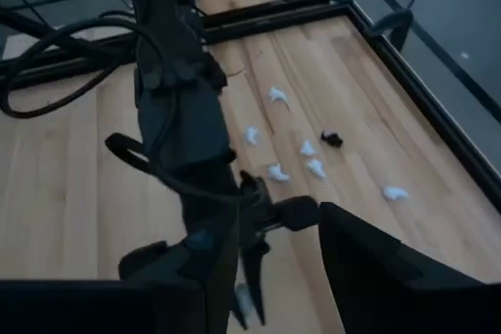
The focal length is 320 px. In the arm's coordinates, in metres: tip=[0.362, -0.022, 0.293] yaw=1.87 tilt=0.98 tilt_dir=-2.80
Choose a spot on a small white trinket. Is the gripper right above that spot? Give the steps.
Small white trinket: at (395, 193)
Going straight down, the gripper lands at: (271, 332)
Offset right in the picture ≈ 0.176 m
Offset up in the picture ≈ 0.164 m
Picture right, in the arm's axes = (cos(yaw), sin(yaw)) = (cos(1.87), sin(1.87)) = (-0.295, 0.956)
Picture up, in the arm's axes = (-sin(yaw), cos(yaw)) = (-0.956, -0.295)
Move = offset right × picture right + offset up × picture up = 0.176 × (-0.295, 0.956) + 0.164 × (-0.956, -0.295) = (-0.209, 0.120) m
New position = tip + move = (0.362, -0.022) + (-0.209, 0.120) = (0.153, 0.098) m
Length of the move = √((-0.209)² + 0.120²) = 0.241 m
Lined up (within 0.02 m)? 0.241 ≥ 0.02, so no
